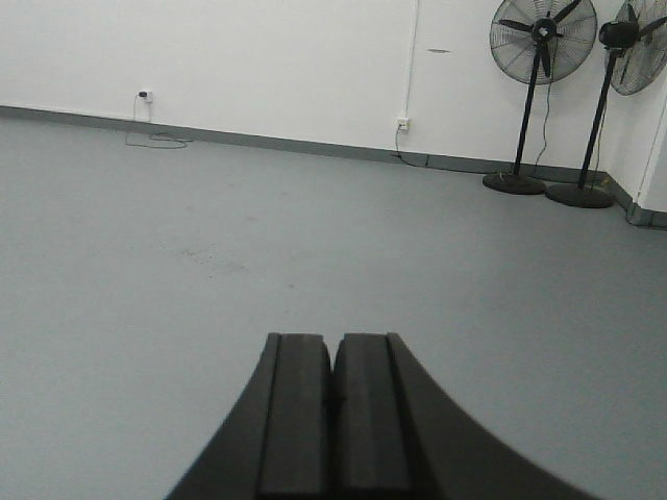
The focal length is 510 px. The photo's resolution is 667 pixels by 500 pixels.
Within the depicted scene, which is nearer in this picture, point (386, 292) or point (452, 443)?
point (452, 443)

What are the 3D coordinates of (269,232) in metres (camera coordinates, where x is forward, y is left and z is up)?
(2.497, 0.305, 0.005)

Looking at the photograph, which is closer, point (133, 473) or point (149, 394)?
point (133, 473)

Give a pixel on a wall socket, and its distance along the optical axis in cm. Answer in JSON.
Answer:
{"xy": [145, 96], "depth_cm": 413.1}

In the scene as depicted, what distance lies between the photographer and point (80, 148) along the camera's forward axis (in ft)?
12.194

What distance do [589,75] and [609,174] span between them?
66.9cm

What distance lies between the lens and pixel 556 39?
325.7 cm

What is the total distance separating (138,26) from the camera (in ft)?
12.921

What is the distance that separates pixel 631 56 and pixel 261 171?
2388 mm

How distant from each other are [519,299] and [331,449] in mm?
2064

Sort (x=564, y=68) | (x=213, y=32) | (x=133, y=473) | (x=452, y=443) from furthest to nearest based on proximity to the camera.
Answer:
(x=213, y=32) > (x=564, y=68) > (x=133, y=473) > (x=452, y=443)

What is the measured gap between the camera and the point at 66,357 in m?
1.541

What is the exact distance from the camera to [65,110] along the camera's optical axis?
4.369 m

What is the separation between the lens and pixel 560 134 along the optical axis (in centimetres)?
353.5

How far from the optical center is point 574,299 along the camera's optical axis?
2.041m

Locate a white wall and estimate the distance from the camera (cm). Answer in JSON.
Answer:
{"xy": [260, 64], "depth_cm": 384.3}

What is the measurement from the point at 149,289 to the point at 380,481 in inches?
77.94

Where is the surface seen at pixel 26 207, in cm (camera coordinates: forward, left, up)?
(261.0, 153.3, 13.1)

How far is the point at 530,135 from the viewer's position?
3.580 meters
